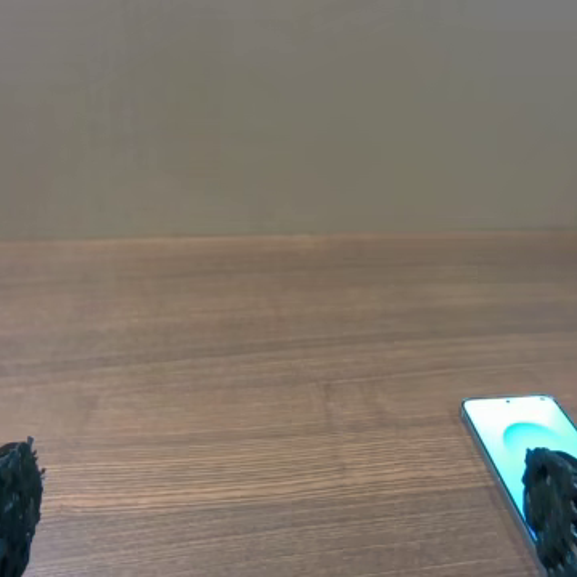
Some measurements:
Distance the end effector must still advance to draw level with the phone?
Answer:
Around 20.0 cm forward.
In which lateral direction, left or right, does the phone sit relative to the gripper?
Answer:
It's right for the phone.
